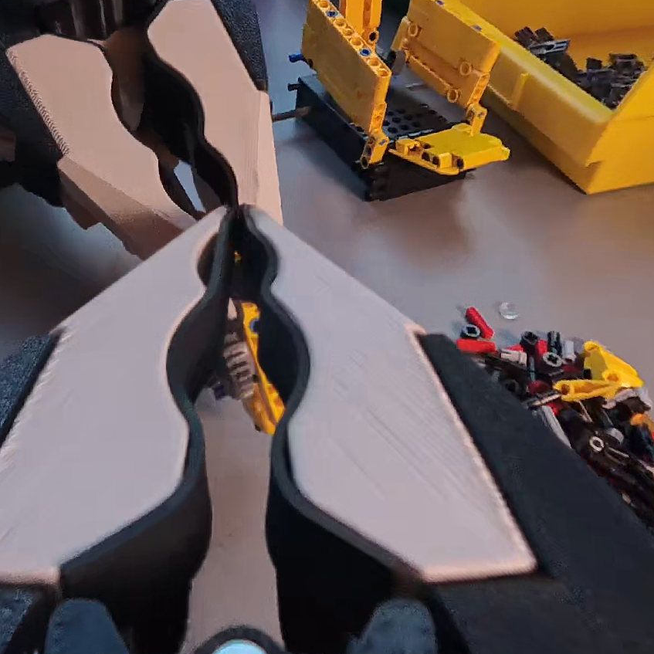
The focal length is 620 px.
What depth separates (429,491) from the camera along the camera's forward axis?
7.6cm

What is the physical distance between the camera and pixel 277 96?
0.410m

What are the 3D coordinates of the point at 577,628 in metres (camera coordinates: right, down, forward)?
(0.023, 0.028, 0.065)

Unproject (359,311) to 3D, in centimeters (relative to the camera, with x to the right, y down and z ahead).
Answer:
(0.4, -0.3, 10.2)

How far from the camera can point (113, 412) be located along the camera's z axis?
80 millimetres

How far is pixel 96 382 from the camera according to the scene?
84mm

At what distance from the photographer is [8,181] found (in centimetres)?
31.6

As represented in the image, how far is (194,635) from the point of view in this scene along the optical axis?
18.9 cm

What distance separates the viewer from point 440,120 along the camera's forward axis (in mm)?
355

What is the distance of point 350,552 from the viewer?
7.0 centimetres

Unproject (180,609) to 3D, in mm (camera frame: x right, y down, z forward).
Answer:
(-46, 85, 191)

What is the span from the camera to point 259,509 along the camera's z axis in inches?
8.56
